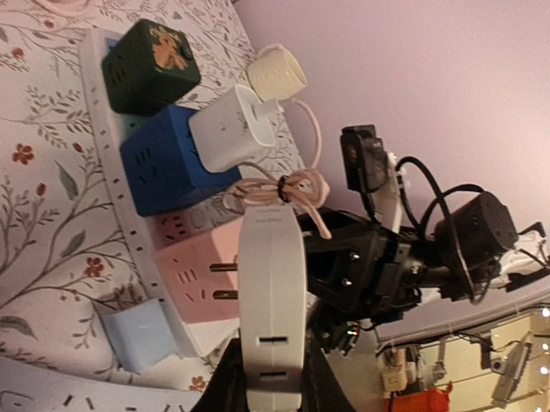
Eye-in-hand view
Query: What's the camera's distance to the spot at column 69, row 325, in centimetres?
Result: About 14.5 cm.
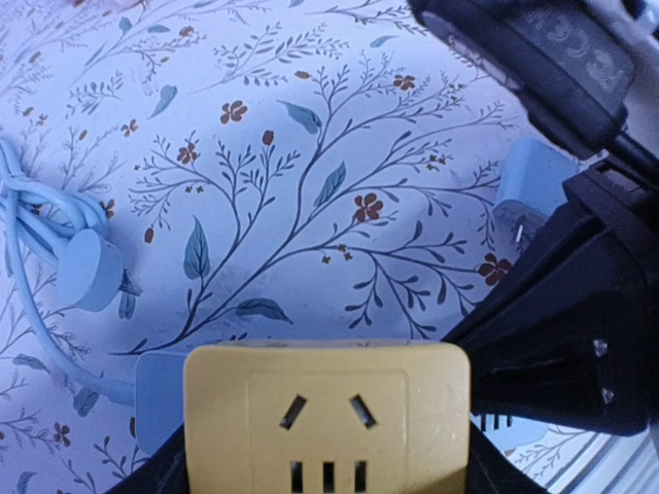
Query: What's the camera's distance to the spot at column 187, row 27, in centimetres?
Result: About 21.1 cm.
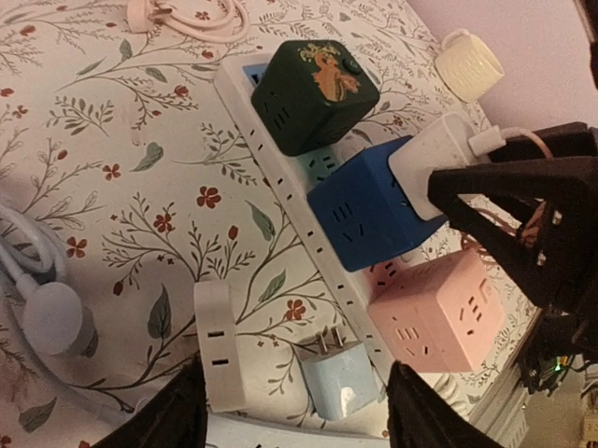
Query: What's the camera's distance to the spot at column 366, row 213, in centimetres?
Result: About 16.9 cm.
